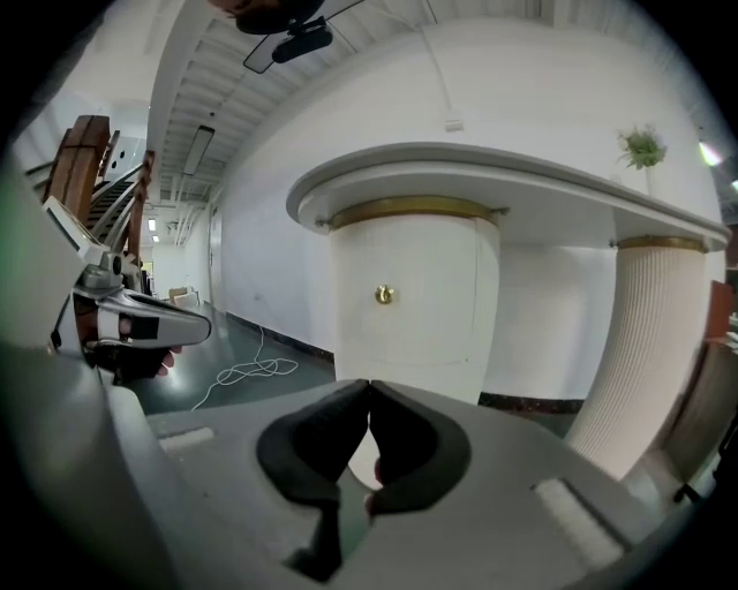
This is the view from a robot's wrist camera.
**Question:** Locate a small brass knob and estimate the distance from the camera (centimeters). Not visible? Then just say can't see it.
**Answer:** column 383, row 296, 23.5 cm

